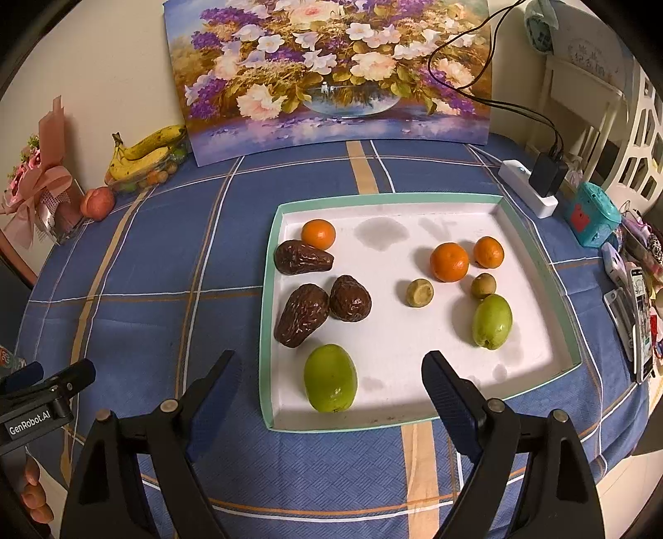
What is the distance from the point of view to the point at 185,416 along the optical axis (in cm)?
6.5

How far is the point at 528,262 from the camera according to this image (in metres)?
0.235

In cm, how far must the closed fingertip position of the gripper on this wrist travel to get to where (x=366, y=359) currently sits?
8.8

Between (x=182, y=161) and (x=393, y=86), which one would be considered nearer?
(x=393, y=86)

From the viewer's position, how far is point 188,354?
221mm

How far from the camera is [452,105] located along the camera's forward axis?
34.8 cm

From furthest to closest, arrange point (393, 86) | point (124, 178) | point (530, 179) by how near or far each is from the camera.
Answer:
1. point (124, 178)
2. point (393, 86)
3. point (530, 179)

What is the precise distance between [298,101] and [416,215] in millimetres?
289

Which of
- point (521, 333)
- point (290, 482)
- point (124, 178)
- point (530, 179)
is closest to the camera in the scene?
point (290, 482)

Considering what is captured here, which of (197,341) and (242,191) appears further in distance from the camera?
(242,191)

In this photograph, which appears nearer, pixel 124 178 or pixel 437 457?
pixel 437 457

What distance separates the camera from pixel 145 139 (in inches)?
14.36

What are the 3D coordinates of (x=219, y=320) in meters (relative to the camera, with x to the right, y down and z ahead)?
(-0.112, 0.036, 0.240)

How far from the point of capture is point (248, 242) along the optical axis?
0.292m

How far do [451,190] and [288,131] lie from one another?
29.7 centimetres

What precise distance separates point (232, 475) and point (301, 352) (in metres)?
0.130

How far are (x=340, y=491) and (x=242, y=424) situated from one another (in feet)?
0.325

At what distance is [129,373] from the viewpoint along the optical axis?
0.685 ft

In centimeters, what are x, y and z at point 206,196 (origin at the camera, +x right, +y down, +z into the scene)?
(-19.8, -14.1, 35.5)

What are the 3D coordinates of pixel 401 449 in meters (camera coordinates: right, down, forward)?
(0.057, 0.130, 0.166)

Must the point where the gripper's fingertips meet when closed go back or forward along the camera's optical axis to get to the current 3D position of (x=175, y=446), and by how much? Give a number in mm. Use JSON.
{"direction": "back", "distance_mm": 78}

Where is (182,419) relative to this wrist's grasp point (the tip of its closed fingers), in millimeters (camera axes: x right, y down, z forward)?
(-49, 7, -65)

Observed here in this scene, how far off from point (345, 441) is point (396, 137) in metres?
0.473

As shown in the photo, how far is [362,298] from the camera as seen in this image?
0.207 m

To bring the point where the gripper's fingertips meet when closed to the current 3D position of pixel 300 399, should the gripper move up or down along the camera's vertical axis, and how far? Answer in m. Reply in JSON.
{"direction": "down", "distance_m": 0.057}

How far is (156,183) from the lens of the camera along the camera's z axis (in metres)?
0.417

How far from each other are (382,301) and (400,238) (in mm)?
84
